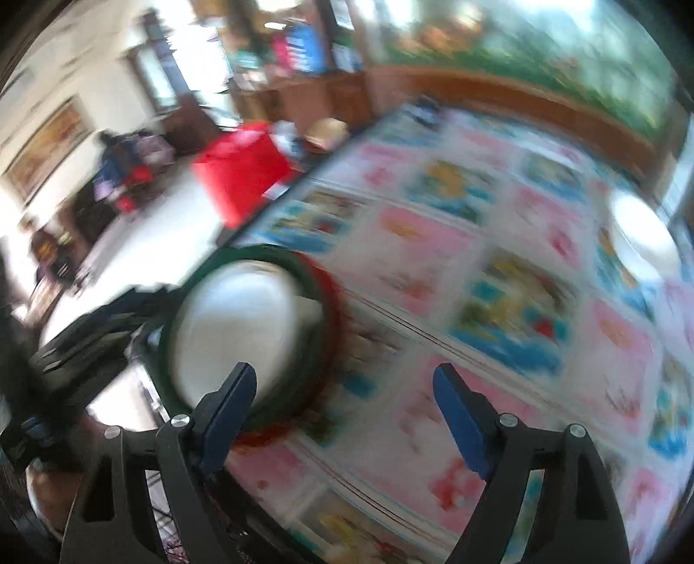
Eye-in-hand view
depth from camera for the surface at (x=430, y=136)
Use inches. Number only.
16.9

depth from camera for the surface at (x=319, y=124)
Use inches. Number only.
39.1

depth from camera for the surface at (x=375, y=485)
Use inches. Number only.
6.8

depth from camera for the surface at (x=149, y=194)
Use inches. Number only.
98.3

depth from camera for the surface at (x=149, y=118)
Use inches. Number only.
111.2

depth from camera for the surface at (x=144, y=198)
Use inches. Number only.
97.3

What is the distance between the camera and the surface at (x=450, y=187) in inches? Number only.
13.2

